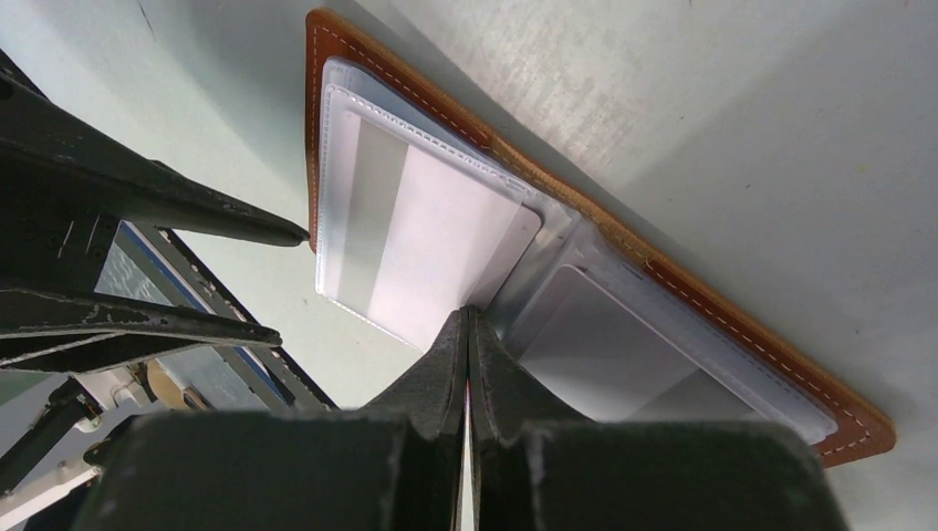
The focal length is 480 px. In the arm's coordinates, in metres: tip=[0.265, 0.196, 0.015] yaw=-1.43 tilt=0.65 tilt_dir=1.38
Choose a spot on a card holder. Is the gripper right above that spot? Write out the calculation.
Card holder: at (861, 437)
Spot straight below the gripper: (480, 307)
Offset right in the image ~ 0.096 m
Offset up in the image ~ 0.021 m (measured in the arm's xy plane; from this camera angle, the point appears below the landing spot)
Image right, in the arm's axes = (cos(yaw), sin(yaw)) = (cos(-1.43), sin(-1.43)) = (0.140, -0.990)
Image up, in the arm's axes = (-sin(yaw), cos(yaw)) = (0.990, 0.140)
Move = offset right * image right + offset up * image up = 0.096 * (0.140, -0.990) + 0.021 * (0.990, 0.140) = (0.034, -0.092) m
Goal = tip + move = (0.265, 0.196) + (0.034, -0.092) = (0.299, 0.104) m
Length of the move = sqrt(0.034**2 + (-0.092)**2) = 0.098 m
Lined up (within 0.02 m)? 0.098 >= 0.02, so no
